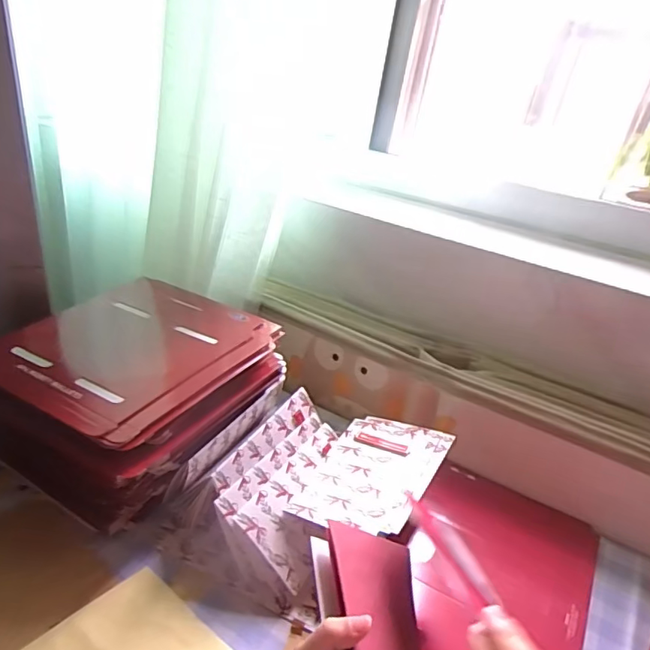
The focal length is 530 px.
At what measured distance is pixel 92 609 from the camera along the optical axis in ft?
1.319

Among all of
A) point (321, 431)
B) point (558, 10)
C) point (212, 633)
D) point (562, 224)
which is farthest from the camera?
point (558, 10)

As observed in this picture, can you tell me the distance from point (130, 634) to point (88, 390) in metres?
0.208

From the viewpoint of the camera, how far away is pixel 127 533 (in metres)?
0.474

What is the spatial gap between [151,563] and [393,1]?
751 millimetres

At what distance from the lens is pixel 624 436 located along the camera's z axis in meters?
0.582

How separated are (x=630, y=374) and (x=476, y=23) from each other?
0.628 meters

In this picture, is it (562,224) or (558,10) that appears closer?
(562,224)

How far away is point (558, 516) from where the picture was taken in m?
0.607

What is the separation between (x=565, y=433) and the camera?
591 mm

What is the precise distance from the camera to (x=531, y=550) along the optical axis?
561mm

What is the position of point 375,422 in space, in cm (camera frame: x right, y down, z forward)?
(5.6, 11.3, 61.1)

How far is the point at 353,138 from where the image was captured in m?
0.806

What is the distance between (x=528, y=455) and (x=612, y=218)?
389 mm

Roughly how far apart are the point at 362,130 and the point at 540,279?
380 millimetres

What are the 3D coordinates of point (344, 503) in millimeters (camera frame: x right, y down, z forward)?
(17, 165, 480)

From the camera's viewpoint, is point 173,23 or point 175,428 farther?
point 173,23

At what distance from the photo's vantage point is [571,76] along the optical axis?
0.971 m

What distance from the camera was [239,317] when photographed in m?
0.613

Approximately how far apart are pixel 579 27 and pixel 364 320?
0.616 meters

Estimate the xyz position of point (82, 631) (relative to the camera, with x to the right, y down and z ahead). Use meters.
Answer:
(-0.193, 0.244, 0.381)

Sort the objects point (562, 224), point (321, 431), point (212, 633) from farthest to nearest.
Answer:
1. point (562, 224)
2. point (321, 431)
3. point (212, 633)

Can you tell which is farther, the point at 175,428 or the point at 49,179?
the point at 49,179
